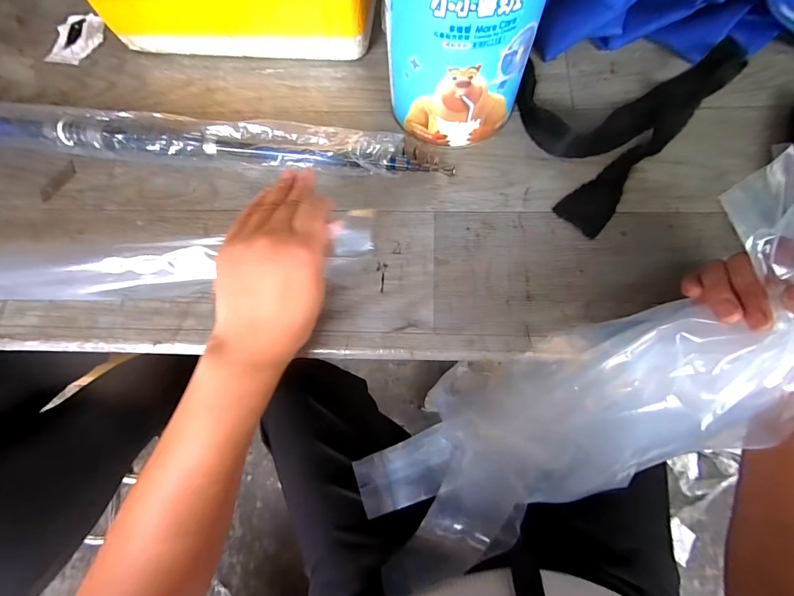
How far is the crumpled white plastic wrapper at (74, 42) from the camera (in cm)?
44.4
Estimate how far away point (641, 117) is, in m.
0.352
